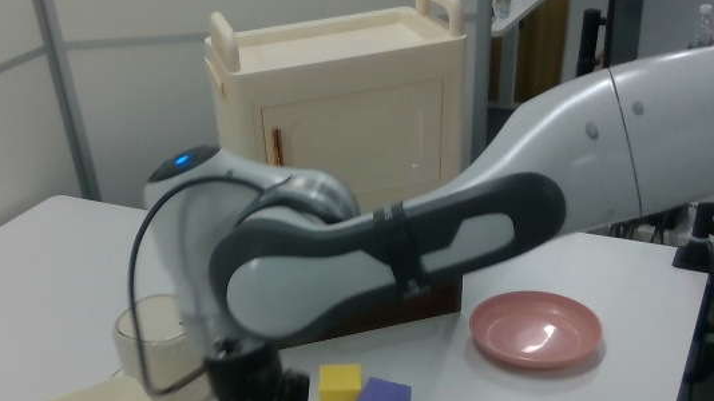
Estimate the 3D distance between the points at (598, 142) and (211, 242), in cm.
30.9
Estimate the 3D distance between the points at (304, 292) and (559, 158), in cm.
19.9
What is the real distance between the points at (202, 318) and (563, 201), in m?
0.320
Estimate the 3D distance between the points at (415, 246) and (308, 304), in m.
0.087
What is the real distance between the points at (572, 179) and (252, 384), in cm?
34.5
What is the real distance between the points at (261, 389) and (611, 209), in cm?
35.0
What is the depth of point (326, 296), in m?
0.591
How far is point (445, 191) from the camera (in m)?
0.569
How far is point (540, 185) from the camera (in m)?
0.554
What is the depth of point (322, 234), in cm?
58.5
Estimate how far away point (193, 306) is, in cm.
72.0
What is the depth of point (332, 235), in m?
0.584
